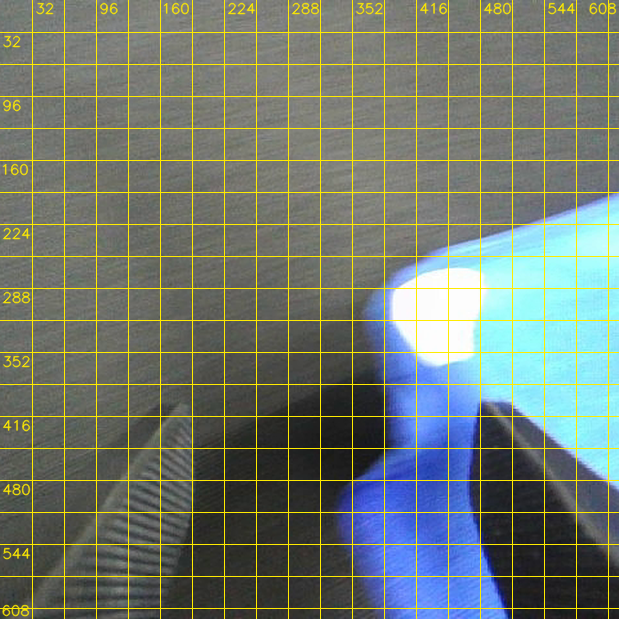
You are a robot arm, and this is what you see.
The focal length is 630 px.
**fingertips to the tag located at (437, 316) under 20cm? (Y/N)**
Y

